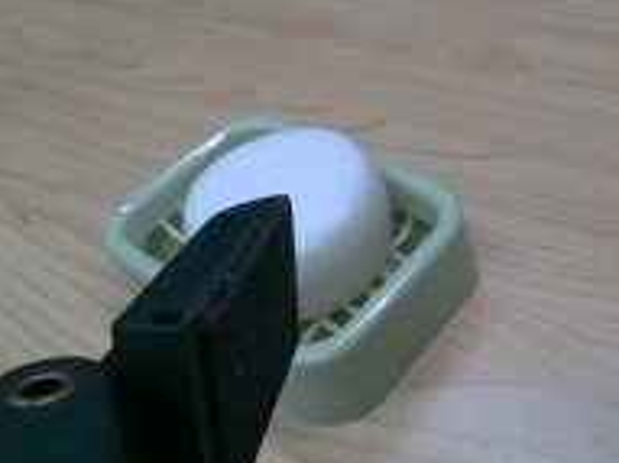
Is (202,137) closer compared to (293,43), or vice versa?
(202,137)

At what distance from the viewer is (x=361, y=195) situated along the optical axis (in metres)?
0.223

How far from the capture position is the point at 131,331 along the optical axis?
7.3 centimetres

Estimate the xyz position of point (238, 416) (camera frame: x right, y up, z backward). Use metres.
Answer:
(-0.007, -0.020, -0.080)

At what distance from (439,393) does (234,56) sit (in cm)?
25.3

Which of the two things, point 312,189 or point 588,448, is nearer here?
point 588,448

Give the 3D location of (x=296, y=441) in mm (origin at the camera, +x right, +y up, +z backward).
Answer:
(-3, -66, -227)

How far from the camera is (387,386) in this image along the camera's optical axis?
22.5 cm

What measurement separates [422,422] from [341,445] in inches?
1.02

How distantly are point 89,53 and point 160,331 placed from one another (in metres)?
0.417

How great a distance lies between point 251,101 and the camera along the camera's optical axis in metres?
0.372

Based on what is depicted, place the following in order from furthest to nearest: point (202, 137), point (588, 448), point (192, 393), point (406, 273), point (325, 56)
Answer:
point (325, 56), point (202, 137), point (406, 273), point (588, 448), point (192, 393)

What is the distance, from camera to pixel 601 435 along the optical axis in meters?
0.196

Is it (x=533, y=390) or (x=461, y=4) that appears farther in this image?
(x=461, y=4)

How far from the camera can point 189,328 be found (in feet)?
0.237

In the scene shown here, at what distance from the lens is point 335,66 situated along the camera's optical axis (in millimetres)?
375

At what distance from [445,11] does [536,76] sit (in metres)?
0.085

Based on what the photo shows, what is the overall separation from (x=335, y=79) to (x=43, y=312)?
17.2 cm

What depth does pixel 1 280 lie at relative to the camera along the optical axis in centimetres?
32.6

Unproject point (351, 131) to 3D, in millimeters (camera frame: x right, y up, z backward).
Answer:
(21, 47, -331)

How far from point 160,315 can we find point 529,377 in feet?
0.555

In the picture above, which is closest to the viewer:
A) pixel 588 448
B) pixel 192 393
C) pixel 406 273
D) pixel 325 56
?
pixel 192 393

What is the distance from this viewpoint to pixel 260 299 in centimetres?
8.8
